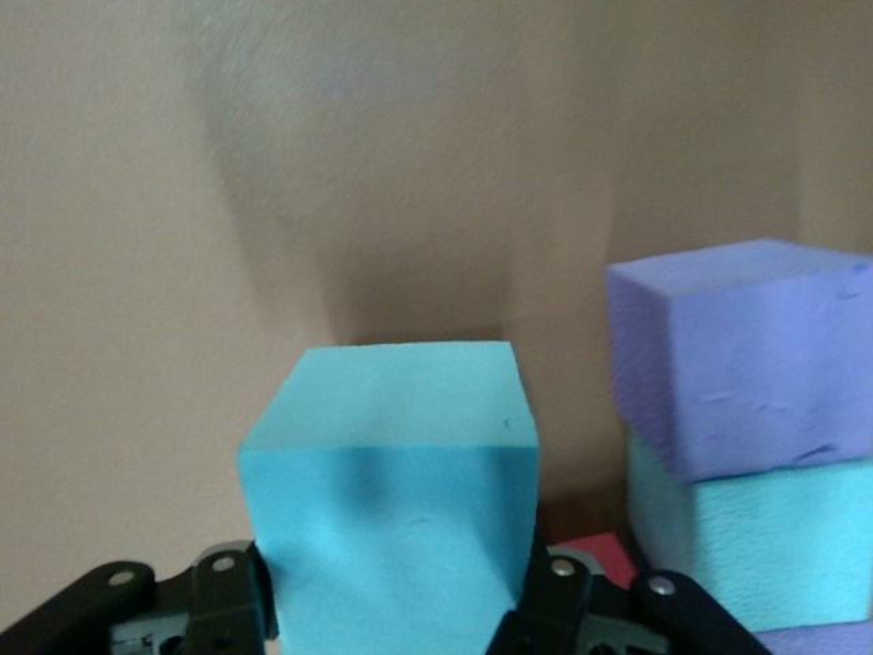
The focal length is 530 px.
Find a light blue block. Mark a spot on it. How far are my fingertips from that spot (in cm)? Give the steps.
Where the fingertips would meet: pixel (407, 533), depth ~ 16.4 cm
Light blue block: pixel (389, 460), depth ~ 10.6 cm
Forward = object depth - fingertip depth = 10.6 - 16.4 = -5.8 cm
Right of the fingertips ~ 0.0 cm
Down from the fingertips ~ -3.7 cm
Total distance = sqrt(forward**2 + right**2 + down**2) = sqrt((-5.8)**2 + 0.0**2 + (-3.7)**2) = 6.9 cm
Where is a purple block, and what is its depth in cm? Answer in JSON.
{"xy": [744, 340], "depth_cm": 14.6}
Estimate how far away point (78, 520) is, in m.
0.206
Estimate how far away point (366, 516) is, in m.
0.110
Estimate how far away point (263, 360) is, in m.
0.195
